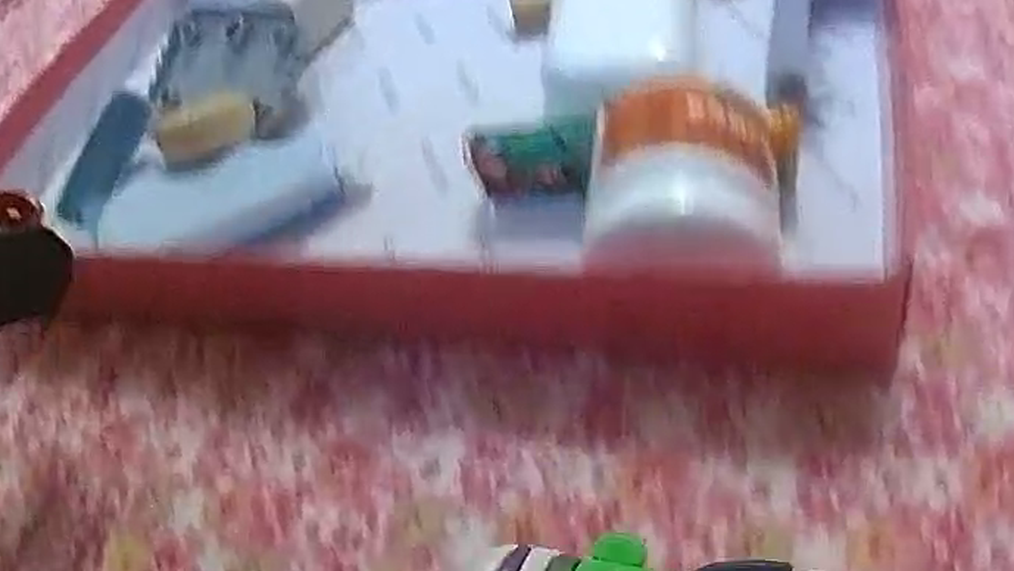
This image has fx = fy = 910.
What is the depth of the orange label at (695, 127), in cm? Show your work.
Real size ≈ 3.6 cm
Edges: (599, 121), (770, 133)
Size in the image = √((770 - 599)² + (133 - 121)²) = 171 px
Depth = focal length × real size / size in the image = 910 × 3.6 / 171 = 19.2 cm
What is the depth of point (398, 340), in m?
0.207
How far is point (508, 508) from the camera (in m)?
0.179
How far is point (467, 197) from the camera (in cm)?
23.1
